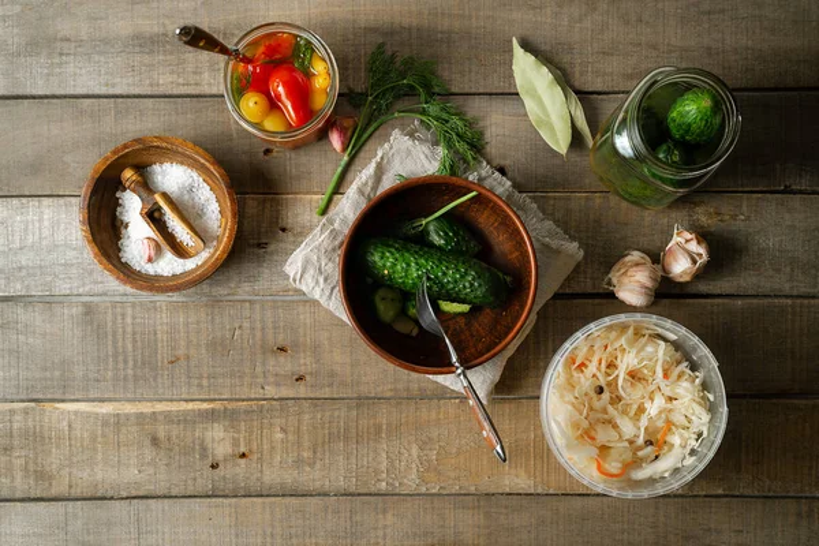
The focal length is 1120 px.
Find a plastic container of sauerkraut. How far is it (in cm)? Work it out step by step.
Position in the image: (695, 363)
Opposite edges: (599, 492), (690, 331)
Size in the image = √((690 - 599)² + (492 - 331)²) = 185 px
True size ≈ 17.3 cm
Depth = focal length · true size / size in the image = 1120 · 17.3 / 185 = 104.7 cm
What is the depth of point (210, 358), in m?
1.119
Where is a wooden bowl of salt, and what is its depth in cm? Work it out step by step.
Position in the image: (128, 232)
Opposite edges: (86, 240), (230, 184)
Size in the image = √((230 - 86)² + (240 - 184)²) = 155 px
True size ≈ 15.0 cm
Depth = focal length · true size / size in the image = 1120 · 15.0 / 155 = 108.4 cm
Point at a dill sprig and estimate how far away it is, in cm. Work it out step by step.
Position in the image: (426, 109)
Opposite edges: (352, 105), (474, 122)
Size in the image = √((474 - 352)² + (122 - 105)²) = 123 px
True size ≈ 12.1 cm
Depth = focal length · true size / size in the image = 1120 · 12.1 / 123 = 110.2 cm
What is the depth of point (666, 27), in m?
1.115
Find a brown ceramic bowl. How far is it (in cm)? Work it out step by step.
Position in the image: (494, 253)
Opposite edges: (427, 373), (459, 179)
Size in the image = √((459 - 427)² + (373 - 179)²) = 197 px
True size ≈ 18.6 cm
Depth = focal length · true size / size in the image = 1120 · 18.6 / 197 = 105.7 cm
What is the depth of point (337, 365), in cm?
111.9
